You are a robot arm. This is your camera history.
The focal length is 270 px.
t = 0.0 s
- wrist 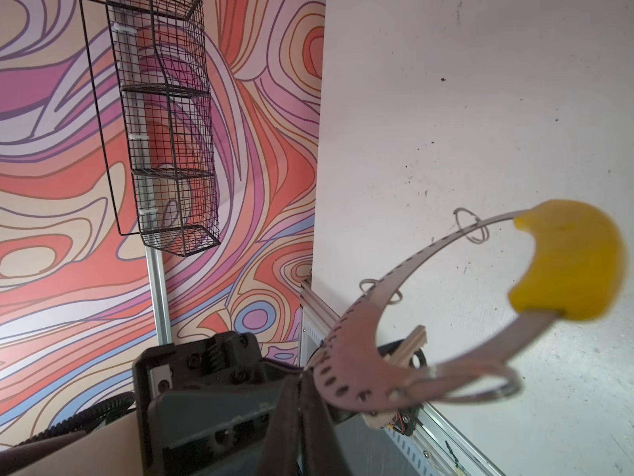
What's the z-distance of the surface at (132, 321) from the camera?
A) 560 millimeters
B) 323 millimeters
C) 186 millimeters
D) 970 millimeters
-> A) 560 millimeters
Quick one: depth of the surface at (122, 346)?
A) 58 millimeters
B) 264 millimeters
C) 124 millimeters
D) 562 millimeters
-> D) 562 millimeters
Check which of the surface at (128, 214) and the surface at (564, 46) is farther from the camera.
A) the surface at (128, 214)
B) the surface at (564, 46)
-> A) the surface at (128, 214)
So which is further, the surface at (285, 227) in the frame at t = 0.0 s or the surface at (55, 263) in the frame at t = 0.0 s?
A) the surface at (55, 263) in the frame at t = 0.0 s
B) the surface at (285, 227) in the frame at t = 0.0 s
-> B) the surface at (285, 227) in the frame at t = 0.0 s
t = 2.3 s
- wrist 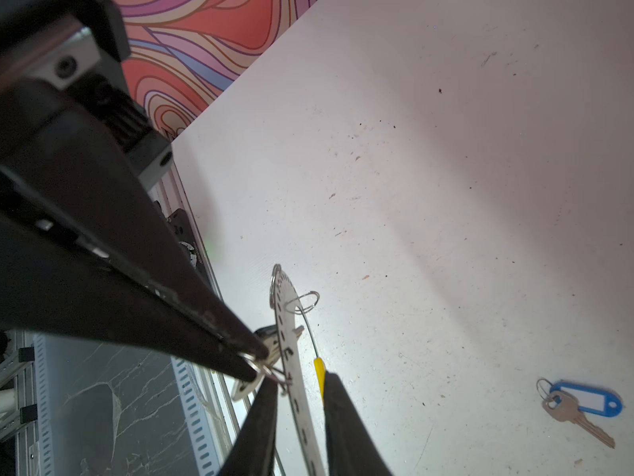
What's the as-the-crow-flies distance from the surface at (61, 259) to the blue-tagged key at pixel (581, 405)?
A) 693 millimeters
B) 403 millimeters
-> B) 403 millimeters
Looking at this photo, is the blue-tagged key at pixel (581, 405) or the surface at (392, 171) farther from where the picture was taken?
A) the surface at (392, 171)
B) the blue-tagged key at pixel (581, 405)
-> A) the surface at (392, 171)
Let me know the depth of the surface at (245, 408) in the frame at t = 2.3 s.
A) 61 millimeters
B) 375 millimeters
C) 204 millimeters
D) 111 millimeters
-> B) 375 millimeters
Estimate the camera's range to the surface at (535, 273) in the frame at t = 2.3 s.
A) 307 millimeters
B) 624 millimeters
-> A) 307 millimeters
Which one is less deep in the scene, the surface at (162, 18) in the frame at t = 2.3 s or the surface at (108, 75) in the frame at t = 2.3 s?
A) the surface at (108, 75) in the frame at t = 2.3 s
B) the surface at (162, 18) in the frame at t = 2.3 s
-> A) the surface at (108, 75) in the frame at t = 2.3 s
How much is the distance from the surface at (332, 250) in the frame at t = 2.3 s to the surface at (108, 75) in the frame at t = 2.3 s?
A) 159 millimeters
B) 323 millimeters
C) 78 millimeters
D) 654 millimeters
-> B) 323 millimeters
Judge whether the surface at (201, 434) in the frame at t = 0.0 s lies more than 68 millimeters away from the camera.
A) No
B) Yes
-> B) Yes
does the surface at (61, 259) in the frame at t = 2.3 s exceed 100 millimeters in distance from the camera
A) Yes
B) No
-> B) No
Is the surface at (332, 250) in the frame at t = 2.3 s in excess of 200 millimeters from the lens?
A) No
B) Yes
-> B) Yes
